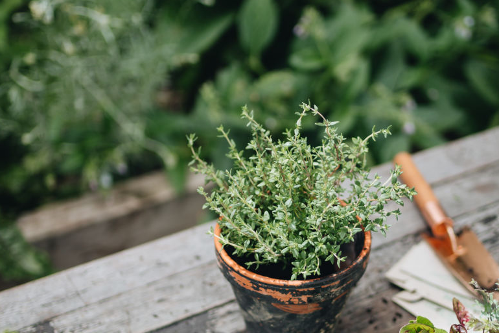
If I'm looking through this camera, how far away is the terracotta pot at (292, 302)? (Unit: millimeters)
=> Maybe 704mm.
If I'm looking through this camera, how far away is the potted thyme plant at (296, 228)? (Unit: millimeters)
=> Maybe 707mm.
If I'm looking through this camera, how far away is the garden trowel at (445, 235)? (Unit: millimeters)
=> Maybe 877mm.
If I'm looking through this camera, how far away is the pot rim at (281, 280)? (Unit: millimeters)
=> Maybe 691mm.
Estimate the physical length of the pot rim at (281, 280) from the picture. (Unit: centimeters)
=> Around 12.2cm long.
